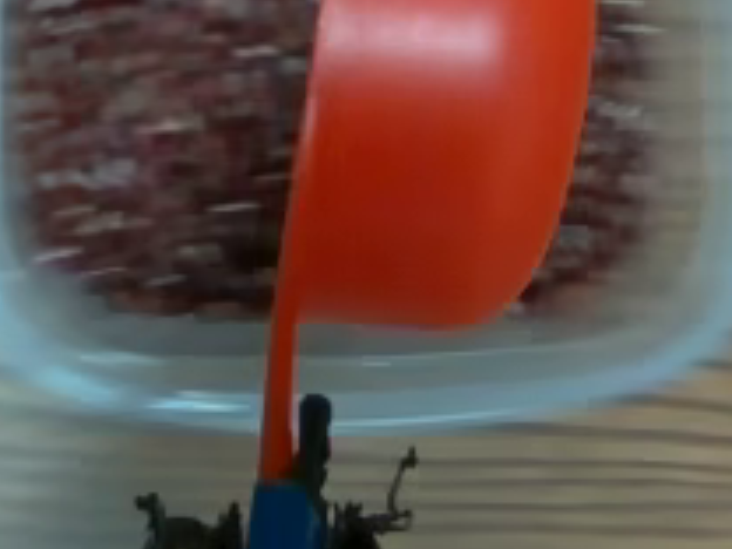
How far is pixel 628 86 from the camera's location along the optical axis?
9.88 inches

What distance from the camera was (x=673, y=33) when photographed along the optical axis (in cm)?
23.9

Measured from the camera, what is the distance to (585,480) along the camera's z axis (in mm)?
295

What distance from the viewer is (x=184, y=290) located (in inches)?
9.26

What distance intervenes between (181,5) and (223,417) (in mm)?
84

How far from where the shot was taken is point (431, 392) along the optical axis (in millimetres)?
214

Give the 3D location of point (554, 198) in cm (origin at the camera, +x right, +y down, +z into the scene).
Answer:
(2.0, -0.8, 12.4)

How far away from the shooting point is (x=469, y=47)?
0.114 meters

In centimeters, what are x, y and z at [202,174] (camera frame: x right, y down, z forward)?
(-3.4, -2.1, 23.2)

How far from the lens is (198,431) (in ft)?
0.896

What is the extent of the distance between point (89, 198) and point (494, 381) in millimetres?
88

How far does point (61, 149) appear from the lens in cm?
22.6

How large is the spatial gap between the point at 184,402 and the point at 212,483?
0.248ft

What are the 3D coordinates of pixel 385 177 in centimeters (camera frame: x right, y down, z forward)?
(0.2, -1.0, 11.7)

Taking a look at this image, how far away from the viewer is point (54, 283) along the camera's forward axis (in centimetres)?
22.7
